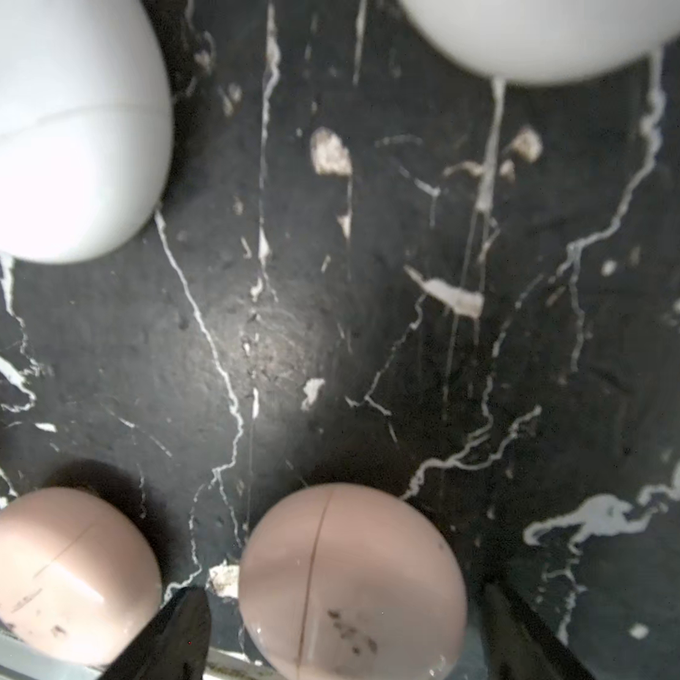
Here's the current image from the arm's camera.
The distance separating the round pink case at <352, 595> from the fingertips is 0.8 inches.
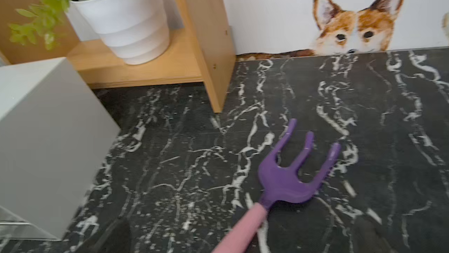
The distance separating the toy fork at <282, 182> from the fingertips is 7.8 inches.
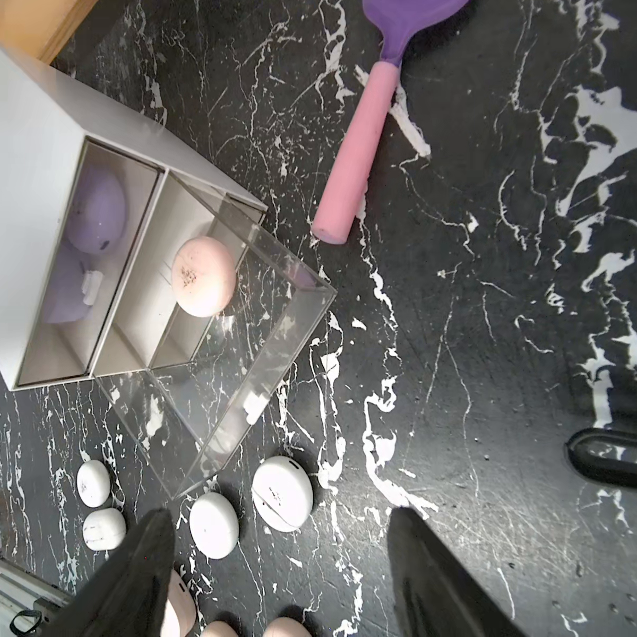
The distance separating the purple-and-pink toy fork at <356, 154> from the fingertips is 8.0 inches.
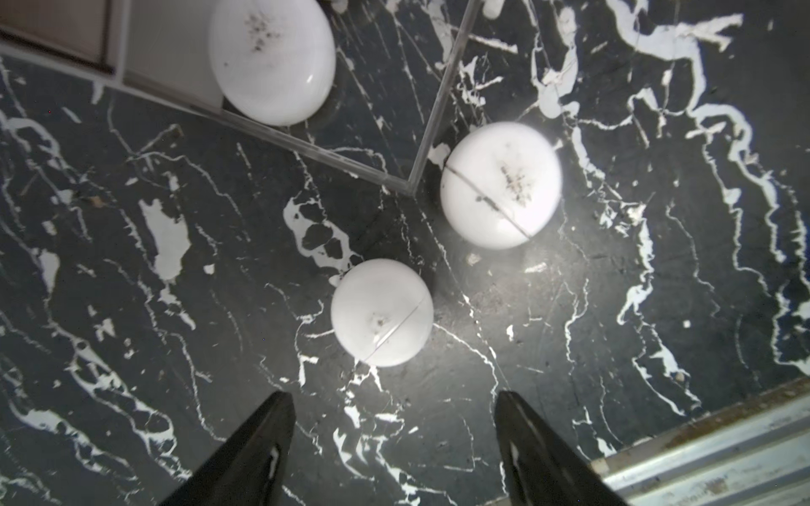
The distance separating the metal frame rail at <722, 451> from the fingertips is 7.8 inches.
